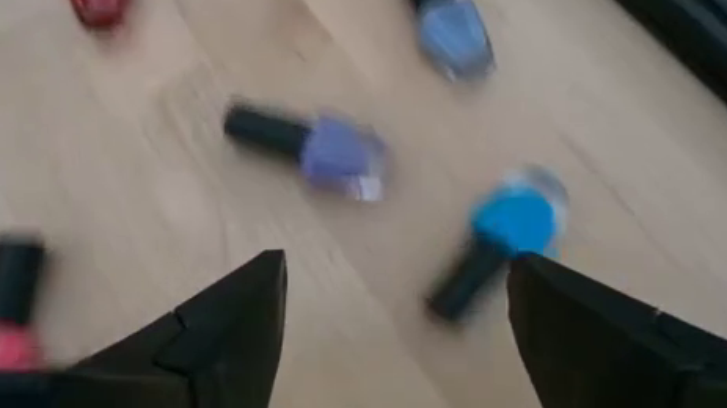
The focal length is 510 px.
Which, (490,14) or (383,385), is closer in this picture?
(383,385)

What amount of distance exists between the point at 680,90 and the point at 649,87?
0.041 ft

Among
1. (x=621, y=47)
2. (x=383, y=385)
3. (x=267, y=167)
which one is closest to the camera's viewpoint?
(x=383, y=385)

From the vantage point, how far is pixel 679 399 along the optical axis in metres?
0.061

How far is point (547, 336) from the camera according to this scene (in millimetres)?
90

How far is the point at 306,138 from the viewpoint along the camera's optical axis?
17.6 centimetres

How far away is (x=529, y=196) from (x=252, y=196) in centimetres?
9.8

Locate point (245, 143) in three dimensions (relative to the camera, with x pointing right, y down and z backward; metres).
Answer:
(-0.043, -0.022, -0.184)

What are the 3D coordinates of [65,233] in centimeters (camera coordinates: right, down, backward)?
(-10.9, 1.1, -18.0)

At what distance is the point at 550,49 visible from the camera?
210 millimetres

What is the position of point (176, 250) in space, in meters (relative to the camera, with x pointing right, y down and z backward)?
(-0.067, 0.016, -0.179)

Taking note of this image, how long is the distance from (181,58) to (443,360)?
6.10 inches

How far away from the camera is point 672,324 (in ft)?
0.241

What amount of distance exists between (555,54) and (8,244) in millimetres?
216

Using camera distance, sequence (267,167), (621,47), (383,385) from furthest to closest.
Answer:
1. (621,47)
2. (267,167)
3. (383,385)

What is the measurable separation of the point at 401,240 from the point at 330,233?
0.083 ft

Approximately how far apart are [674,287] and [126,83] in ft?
0.719

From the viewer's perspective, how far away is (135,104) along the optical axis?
0.198 metres

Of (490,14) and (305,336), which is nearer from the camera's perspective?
(305,336)

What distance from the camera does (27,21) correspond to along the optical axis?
0.689 feet

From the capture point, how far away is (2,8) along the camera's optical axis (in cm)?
21.2

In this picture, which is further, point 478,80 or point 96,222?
point 478,80

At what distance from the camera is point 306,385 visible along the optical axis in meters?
0.166
